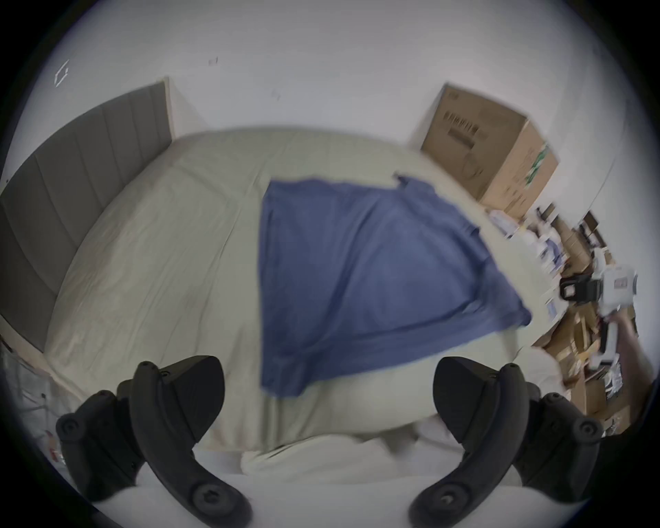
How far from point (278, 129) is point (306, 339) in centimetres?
98.4

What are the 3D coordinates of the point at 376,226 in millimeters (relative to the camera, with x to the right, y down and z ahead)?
(105, -88, 431)

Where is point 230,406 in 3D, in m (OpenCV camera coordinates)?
(-0.130, 0.185, 0.188)

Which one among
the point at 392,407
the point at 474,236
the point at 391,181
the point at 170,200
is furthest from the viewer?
the point at 391,181

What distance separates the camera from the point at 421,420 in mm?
213

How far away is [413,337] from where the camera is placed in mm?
286

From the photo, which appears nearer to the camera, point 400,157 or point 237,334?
point 237,334

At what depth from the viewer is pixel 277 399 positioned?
0.683ft

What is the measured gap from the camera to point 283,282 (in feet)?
1.005

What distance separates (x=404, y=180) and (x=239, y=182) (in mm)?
532

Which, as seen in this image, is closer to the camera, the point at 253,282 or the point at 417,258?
the point at 253,282

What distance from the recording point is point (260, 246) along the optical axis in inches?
13.33

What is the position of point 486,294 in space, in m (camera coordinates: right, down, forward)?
(0.364, 0.070, 0.356)

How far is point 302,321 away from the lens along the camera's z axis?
27.6 cm

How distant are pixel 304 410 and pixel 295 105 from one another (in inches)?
46.13

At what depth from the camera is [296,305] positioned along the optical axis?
0.945 feet

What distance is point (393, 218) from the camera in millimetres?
465

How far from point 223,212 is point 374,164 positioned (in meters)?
0.566

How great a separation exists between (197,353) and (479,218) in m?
0.937

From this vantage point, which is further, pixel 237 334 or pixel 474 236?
pixel 474 236

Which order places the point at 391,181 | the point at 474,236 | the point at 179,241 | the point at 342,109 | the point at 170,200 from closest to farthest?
the point at 179,241, the point at 170,200, the point at 474,236, the point at 391,181, the point at 342,109

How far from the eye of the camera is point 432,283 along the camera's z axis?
35.9 cm

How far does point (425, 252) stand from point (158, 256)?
56.3 centimetres
